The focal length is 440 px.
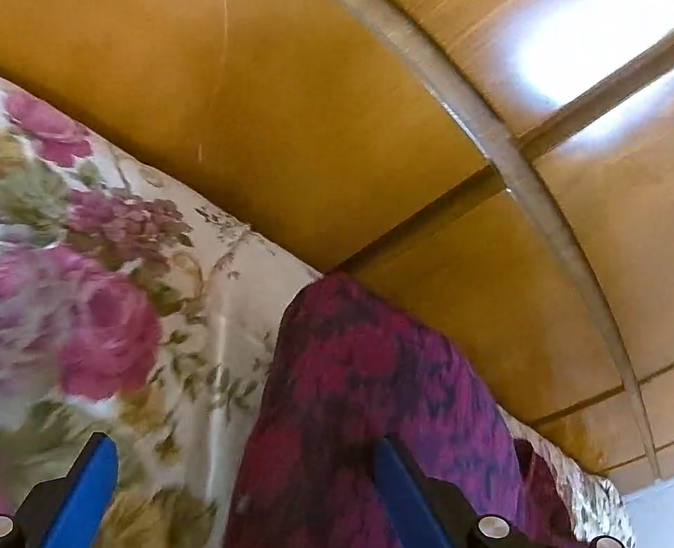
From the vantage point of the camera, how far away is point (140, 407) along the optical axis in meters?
0.140

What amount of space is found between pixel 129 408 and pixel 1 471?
5.3 centimetres

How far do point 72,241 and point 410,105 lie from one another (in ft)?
0.625

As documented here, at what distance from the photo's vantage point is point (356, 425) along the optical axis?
13.3 cm

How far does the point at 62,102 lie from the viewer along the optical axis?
0.708ft

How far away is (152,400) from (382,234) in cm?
20.4

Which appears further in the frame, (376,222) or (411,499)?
(376,222)

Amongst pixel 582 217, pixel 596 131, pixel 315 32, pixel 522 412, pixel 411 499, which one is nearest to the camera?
pixel 411 499

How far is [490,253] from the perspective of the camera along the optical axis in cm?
31.9

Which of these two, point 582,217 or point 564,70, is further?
point 582,217

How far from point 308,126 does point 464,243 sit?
14.2 centimetres

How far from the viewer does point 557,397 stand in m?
0.489

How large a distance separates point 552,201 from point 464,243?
0.242 feet

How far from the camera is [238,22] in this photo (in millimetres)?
198

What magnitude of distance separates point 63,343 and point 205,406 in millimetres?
61

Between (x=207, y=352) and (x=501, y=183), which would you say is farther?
(x=501, y=183)

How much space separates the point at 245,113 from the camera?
0.782 ft

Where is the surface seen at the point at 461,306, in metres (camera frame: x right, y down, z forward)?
(0.107, 0.025, 0.362)

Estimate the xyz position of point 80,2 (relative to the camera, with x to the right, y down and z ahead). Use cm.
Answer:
(-12.5, -15.5, 17.4)

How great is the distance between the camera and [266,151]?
0.843ft

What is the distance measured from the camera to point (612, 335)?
1.291ft

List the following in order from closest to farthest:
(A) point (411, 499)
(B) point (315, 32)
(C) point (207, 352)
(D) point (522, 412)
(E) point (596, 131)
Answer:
(A) point (411, 499) < (C) point (207, 352) < (B) point (315, 32) < (E) point (596, 131) < (D) point (522, 412)

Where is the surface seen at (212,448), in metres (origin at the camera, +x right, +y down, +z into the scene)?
(-0.047, 0.067, 0.155)
